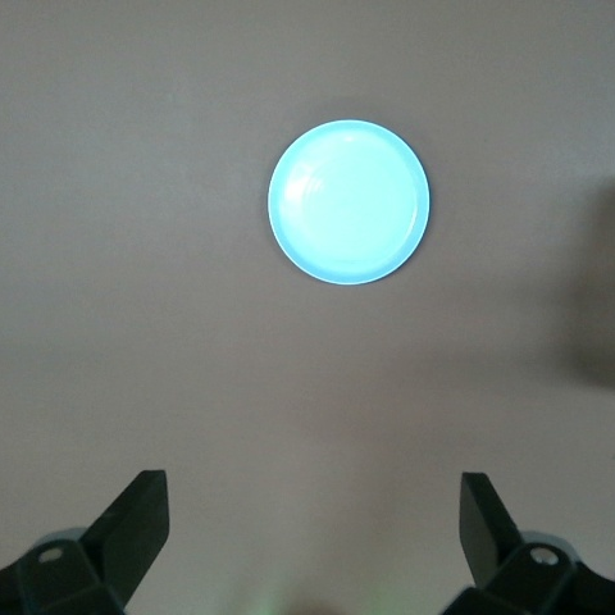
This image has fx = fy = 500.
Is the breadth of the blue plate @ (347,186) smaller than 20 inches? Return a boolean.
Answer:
True
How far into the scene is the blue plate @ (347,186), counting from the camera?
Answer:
22.7 inches.
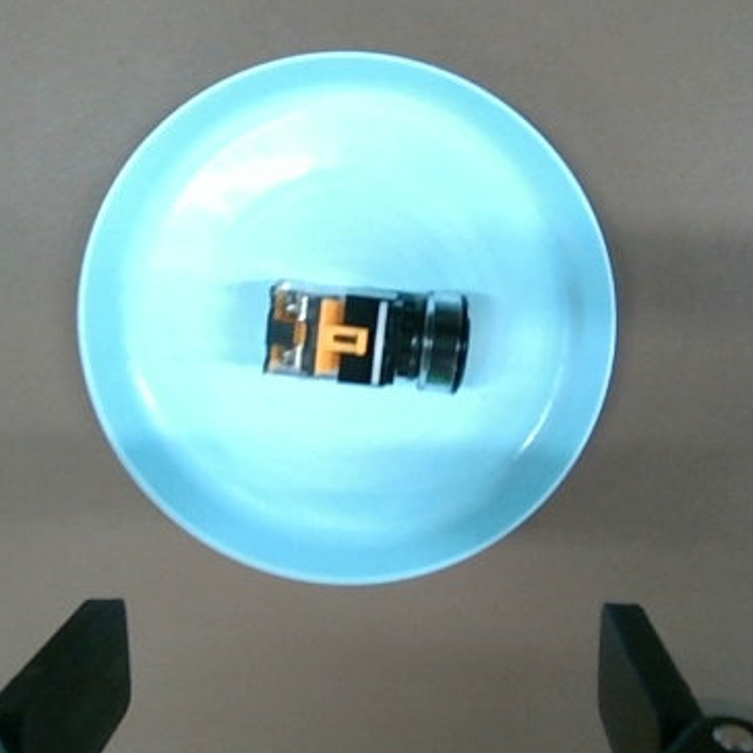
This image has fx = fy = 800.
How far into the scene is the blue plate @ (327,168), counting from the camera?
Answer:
11.0 inches.
